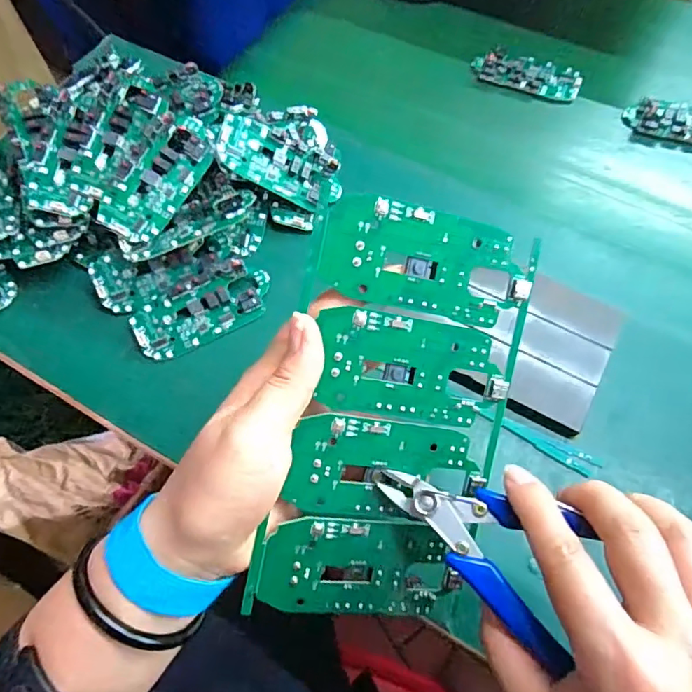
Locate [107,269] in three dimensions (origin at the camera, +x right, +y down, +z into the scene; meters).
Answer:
(-0.168, -0.054, 0.368)

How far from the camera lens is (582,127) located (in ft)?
1.502

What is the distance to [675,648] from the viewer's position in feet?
0.572

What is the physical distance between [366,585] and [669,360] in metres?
0.256

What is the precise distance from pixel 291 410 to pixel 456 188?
286 mm

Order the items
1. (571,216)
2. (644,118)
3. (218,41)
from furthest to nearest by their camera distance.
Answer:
(218,41)
(644,118)
(571,216)

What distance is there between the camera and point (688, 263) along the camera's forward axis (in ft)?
1.281

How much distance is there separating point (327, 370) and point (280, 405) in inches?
1.28

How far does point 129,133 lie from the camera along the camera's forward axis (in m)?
0.367

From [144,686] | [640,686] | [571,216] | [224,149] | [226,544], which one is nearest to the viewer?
[640,686]

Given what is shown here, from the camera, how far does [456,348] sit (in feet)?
0.797

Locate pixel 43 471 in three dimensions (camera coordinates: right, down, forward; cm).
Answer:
(-29.9, 12.4, 51.7)

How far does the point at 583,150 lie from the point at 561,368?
0.216 metres

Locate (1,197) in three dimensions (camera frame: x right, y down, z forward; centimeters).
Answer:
(-25.0, -10.8, 37.9)

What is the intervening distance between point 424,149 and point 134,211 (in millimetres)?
242

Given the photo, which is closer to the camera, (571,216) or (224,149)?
(224,149)

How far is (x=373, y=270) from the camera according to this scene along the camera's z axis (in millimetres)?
226

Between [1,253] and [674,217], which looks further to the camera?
[674,217]

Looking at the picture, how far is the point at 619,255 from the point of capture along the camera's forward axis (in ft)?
1.265

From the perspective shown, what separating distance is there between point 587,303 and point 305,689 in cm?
39.0

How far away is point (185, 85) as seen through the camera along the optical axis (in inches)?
15.21

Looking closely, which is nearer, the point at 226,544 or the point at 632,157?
the point at 226,544

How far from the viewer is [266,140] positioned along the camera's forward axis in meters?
0.383
